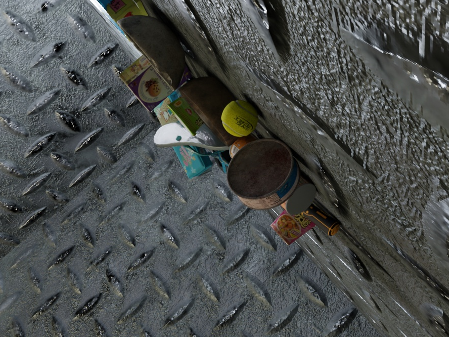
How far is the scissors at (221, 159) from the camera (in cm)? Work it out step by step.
Edges: (226, 150), (226, 172)
Actual size across the line of sight ≈ 5.9 cm
Apparent size = 172 - 150 = 22 px
Focal length ≈ 460 px
Distance = focal length · actual size / apparent size = 460 · 5.9 / 22 = 123.4 cm
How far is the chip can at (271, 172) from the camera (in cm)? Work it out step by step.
Edges: (229, 186), (315, 186)
Actual size across the line of sight ≈ 18.2 cm
Apparent size = 315 - 229 = 86 px
Distance = focal length · actual size / apparent size = 460 · 18.2 / 86 = 97.3 cm
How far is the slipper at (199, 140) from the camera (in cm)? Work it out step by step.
Edges: (153, 140), (228, 146)
Actual size across the line of sight ≈ 18.6 cm
Apparent size = √((228 - 153)² + (146 - 140)²) = 75 px
Distance = focal length · actual size / apparent size = 460 · 18.6 / 75 = 114.1 cm
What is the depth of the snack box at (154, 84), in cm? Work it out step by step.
Edges: (140, 103), (185, 65)
Actual size across the line of sight ≈ 14.4 cm
Apparent size = √((185 - 140)² + (103 - 65)²) = 59 px
Distance = focal length · actual size / apparent size = 460 · 14.4 / 59 = 112.3 cm
